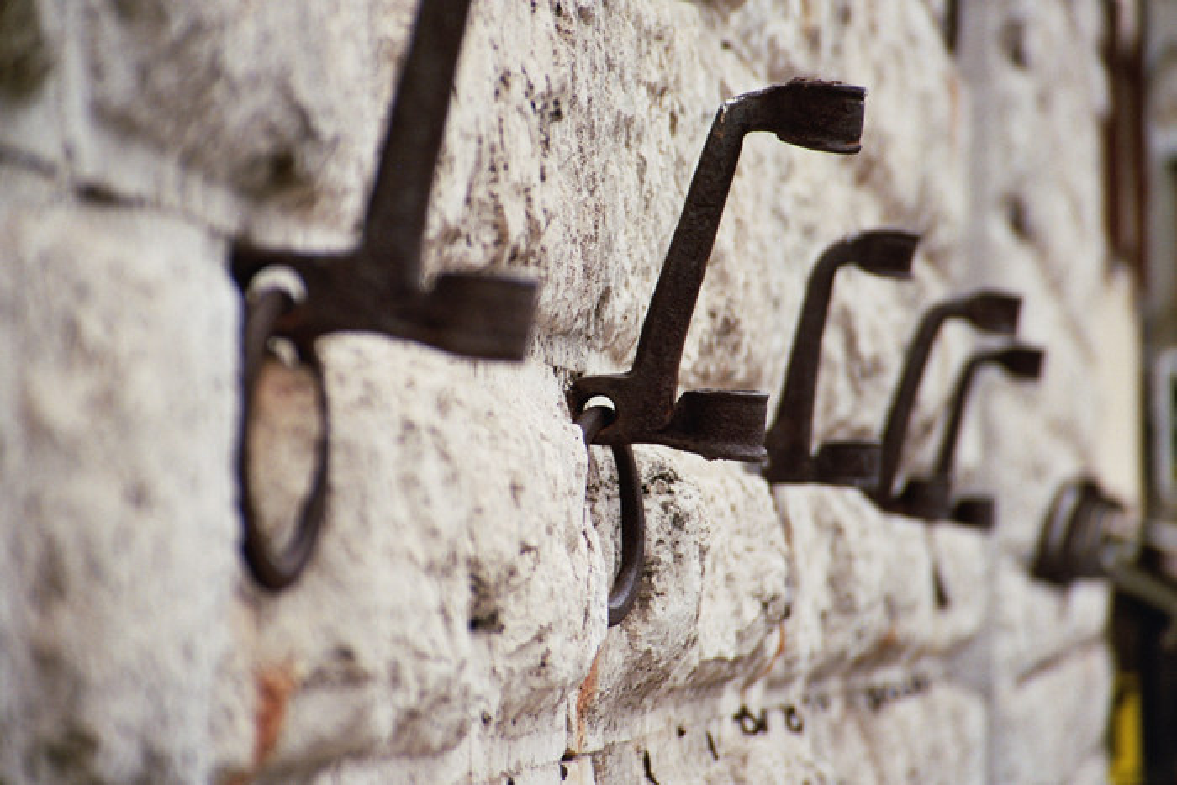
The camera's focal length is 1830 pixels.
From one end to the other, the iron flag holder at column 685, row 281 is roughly 335 mm.
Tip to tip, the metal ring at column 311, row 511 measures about 132 mm.
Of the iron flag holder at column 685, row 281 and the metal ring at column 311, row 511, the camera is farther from the iron flag holder.
